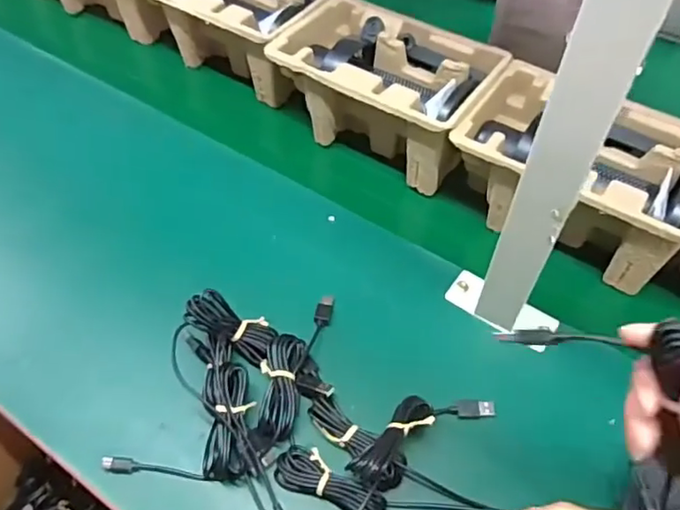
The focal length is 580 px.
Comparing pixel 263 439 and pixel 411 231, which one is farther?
pixel 411 231

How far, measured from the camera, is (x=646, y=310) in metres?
0.58

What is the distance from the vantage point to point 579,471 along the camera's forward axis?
0.43 metres

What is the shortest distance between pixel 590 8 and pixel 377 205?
39.8 centimetres

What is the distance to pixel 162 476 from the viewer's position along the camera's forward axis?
0.46m

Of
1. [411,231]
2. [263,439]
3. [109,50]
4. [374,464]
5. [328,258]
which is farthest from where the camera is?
[109,50]

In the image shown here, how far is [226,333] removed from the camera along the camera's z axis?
1.628ft

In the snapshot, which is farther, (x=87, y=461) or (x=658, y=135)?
(x=658, y=135)

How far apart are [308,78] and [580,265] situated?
34.3cm

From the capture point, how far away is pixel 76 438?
0.47 meters

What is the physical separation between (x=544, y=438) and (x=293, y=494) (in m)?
0.20

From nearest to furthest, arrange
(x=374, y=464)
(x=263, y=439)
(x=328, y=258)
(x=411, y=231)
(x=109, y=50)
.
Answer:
1. (x=374, y=464)
2. (x=263, y=439)
3. (x=328, y=258)
4. (x=411, y=231)
5. (x=109, y=50)

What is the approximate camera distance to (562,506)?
0.34 metres

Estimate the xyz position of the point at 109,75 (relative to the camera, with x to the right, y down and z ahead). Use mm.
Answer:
(-348, -271, 876)

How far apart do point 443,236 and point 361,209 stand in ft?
0.36

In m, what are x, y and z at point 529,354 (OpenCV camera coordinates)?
(0.163, 0.086, 0.499)

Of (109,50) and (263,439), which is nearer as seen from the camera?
(263,439)

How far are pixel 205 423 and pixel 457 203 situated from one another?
34.4 cm

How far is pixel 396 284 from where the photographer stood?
56.5 cm

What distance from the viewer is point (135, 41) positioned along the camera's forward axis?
31.46 inches

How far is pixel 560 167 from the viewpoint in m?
0.37

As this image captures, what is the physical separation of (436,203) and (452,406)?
23.8 centimetres

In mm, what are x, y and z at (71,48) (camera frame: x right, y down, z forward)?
(-414, -320, 900)
